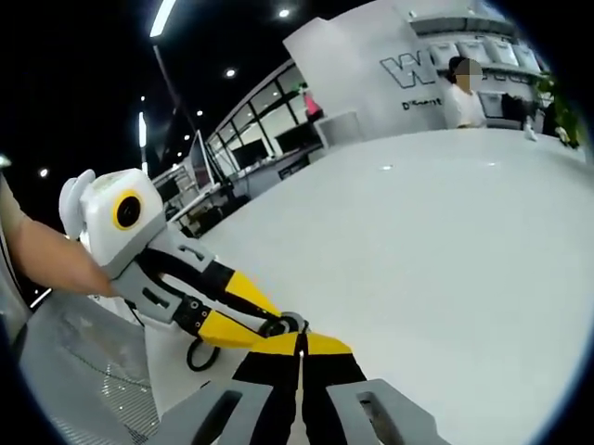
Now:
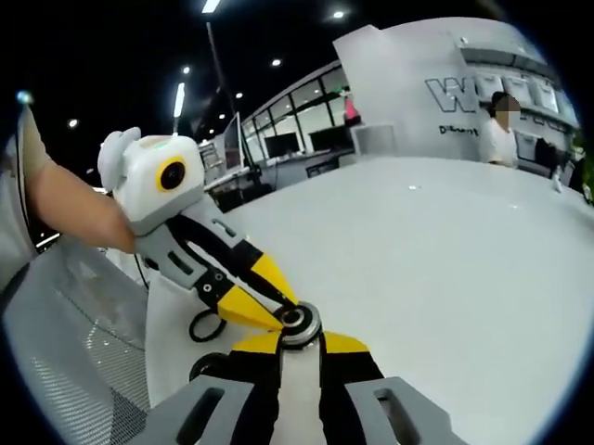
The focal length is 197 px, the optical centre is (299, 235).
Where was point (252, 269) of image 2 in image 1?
[227, 289]
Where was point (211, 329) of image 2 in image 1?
[207, 356]
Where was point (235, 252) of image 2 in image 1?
[206, 276]
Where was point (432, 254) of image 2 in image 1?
[414, 234]
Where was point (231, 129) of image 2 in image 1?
[195, 148]
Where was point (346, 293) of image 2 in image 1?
[332, 294]
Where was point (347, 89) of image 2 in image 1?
[305, 85]
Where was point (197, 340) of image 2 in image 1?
[195, 370]
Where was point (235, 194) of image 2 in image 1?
[214, 212]
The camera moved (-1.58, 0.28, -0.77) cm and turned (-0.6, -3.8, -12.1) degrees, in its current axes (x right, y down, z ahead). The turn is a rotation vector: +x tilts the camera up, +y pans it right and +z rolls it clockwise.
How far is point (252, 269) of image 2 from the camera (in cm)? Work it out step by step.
Same point in image 1: (227, 289)
Lens distortion: too large to triangulate
Estimated depth: about 14.5 cm
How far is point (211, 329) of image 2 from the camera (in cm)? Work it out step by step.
Same point in image 1: (207, 356)
Lens distortion: too large to triangulate
Estimated depth: about 17.0 cm
